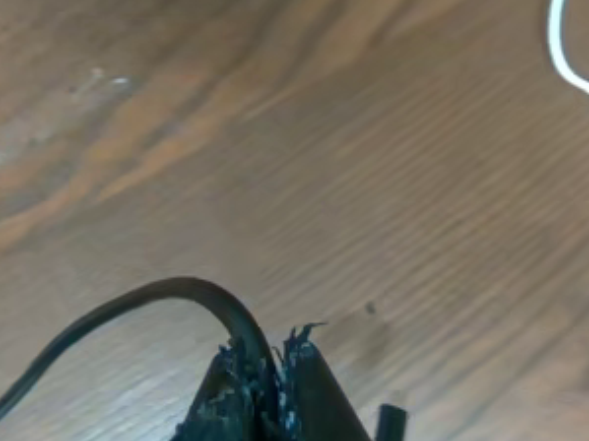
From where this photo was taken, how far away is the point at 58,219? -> 27.6 cm.
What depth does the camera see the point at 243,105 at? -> 28.5 cm.
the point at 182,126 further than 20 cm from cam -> Yes.
